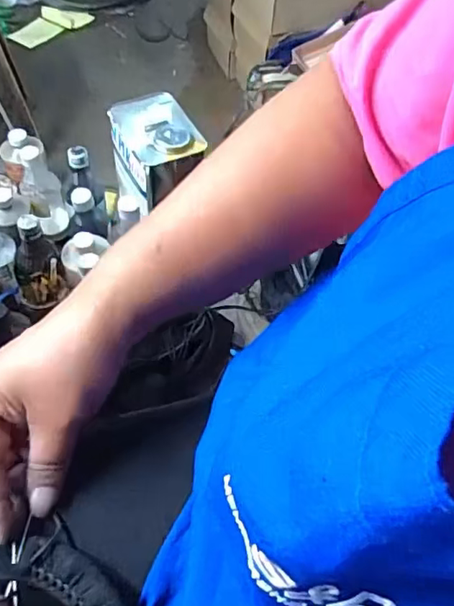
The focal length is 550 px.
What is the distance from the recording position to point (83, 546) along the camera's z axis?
0.293 metres

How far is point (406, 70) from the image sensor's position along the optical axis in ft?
0.797

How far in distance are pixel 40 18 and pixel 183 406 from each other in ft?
4.481

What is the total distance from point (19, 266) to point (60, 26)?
0.911 metres

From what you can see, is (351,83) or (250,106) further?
(250,106)

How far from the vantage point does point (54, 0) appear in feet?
4.466

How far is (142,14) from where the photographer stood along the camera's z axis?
1.455 metres

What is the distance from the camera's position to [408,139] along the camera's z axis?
10.12 inches

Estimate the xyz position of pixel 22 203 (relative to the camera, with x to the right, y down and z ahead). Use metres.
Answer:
(-0.322, -0.156, 0.849)

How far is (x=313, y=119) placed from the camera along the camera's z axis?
0.965 feet

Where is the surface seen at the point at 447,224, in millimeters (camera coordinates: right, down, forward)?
(68, -25, 175)

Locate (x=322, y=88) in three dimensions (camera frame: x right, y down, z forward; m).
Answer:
(0.050, -0.114, 0.295)

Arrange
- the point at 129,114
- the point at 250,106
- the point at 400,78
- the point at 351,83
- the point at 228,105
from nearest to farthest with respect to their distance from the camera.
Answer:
the point at 400,78, the point at 351,83, the point at 129,114, the point at 250,106, the point at 228,105

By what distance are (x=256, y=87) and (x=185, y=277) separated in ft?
2.853

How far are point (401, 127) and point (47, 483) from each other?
0.256 metres

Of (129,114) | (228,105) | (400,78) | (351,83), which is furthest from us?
(228,105)

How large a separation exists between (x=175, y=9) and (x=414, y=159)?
57.44 inches

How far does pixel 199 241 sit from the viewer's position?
298 mm

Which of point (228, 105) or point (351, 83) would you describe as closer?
point (351, 83)

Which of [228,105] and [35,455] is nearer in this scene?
[35,455]

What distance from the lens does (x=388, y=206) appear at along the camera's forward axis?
22.5 cm

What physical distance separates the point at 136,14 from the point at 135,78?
0.303 metres

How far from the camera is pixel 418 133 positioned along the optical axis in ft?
0.826
